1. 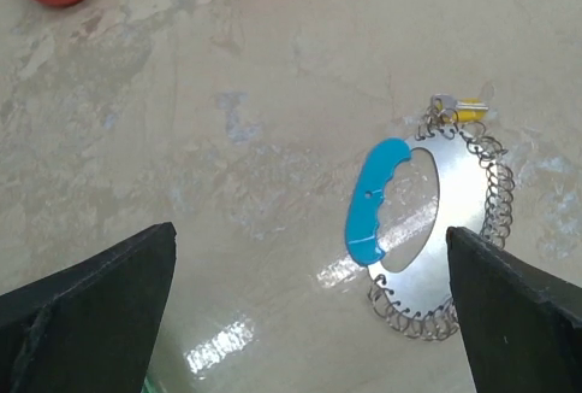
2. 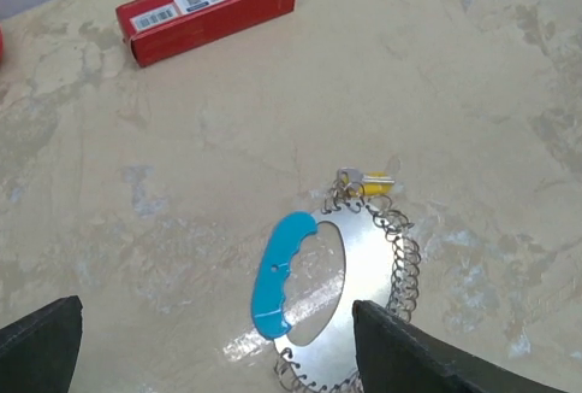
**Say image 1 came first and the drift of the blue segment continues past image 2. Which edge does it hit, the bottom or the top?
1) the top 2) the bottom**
2

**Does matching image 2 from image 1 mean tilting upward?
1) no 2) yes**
2

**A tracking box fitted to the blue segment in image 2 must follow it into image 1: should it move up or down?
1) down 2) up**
2

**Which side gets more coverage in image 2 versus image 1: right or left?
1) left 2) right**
2

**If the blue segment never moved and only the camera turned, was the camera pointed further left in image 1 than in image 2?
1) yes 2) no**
1

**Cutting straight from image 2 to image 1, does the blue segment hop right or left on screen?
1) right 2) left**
1

